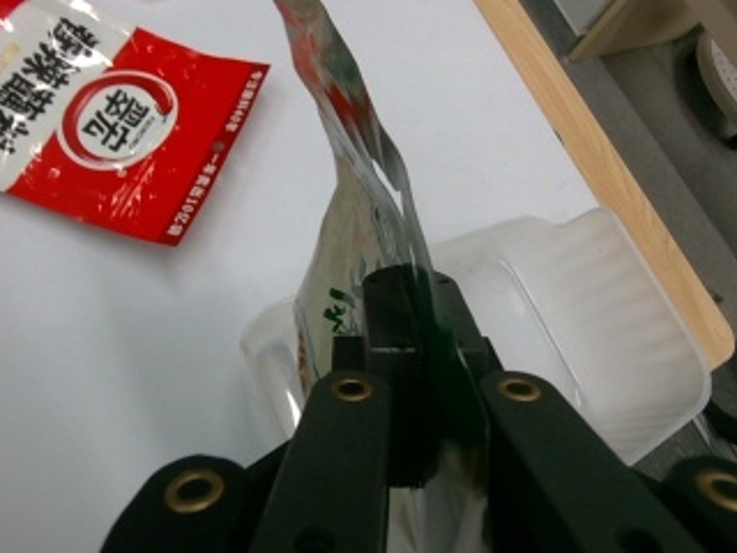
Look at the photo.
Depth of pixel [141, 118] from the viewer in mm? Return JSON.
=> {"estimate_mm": 316}
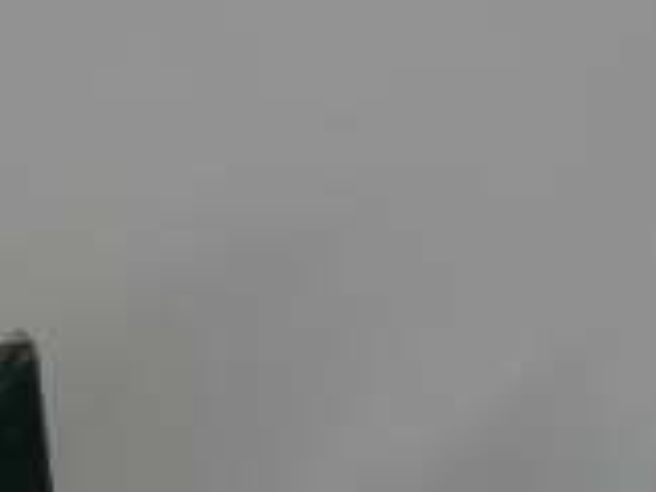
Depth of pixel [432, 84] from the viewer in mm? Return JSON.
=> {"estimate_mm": 223}
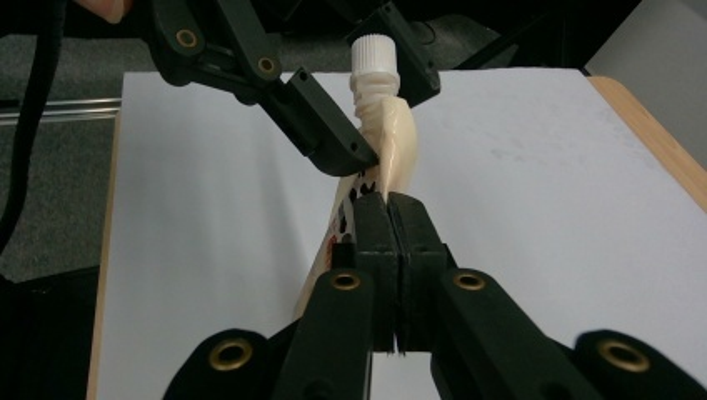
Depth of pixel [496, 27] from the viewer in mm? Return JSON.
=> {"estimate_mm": 1422}
